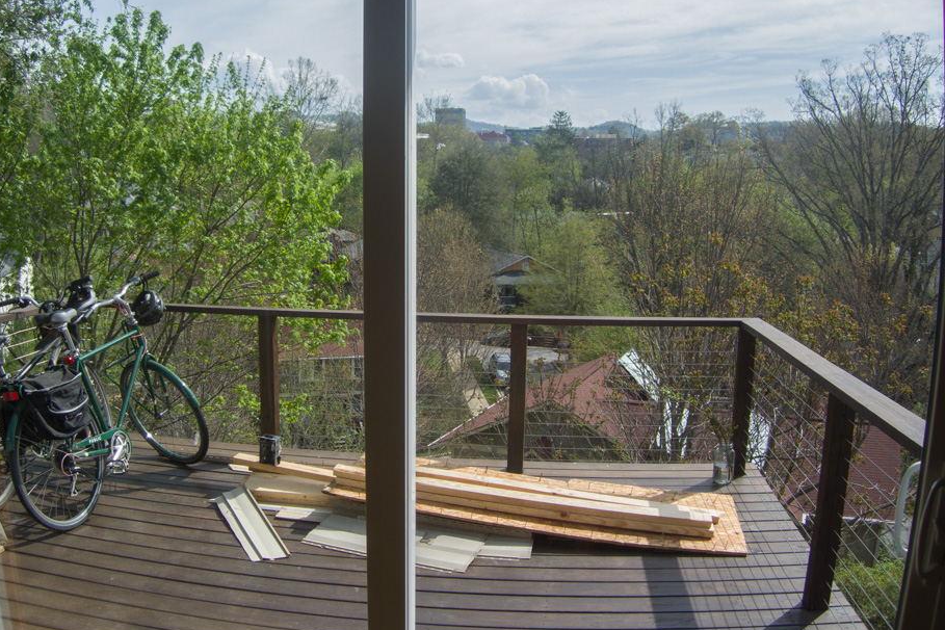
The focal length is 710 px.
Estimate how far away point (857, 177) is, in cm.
244.8
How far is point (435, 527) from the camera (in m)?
4.278
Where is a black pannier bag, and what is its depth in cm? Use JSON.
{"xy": [57, 402], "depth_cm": 339.7}
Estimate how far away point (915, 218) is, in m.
2.178
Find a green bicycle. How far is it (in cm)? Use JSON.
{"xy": [80, 410], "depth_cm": 359.4}
